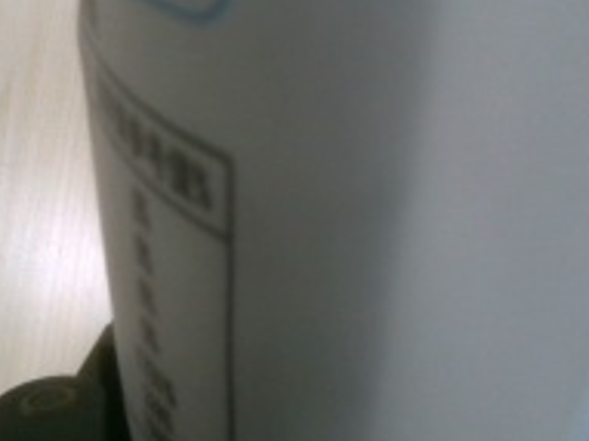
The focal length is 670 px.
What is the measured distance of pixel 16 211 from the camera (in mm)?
257

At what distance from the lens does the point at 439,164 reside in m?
0.044

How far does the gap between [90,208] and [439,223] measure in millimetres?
301

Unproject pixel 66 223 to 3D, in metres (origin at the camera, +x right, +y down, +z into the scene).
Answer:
(-0.102, 0.002, 0.302)

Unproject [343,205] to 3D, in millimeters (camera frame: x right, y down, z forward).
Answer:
(3, -1, 46)

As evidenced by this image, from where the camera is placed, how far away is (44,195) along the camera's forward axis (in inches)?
10.93

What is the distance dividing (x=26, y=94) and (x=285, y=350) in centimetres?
22.7

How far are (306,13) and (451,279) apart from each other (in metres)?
0.020

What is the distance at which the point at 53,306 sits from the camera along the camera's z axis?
1.006 ft

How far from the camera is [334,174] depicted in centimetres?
4.5

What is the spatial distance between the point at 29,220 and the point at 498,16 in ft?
0.847

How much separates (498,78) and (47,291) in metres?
0.288

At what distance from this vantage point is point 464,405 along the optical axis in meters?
0.050

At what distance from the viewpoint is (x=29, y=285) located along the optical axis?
280mm

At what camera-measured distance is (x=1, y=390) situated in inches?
10.71

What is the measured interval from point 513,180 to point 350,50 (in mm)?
14

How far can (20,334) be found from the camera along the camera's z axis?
28.1cm

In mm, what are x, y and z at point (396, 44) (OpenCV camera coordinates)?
(6, -11, 42)
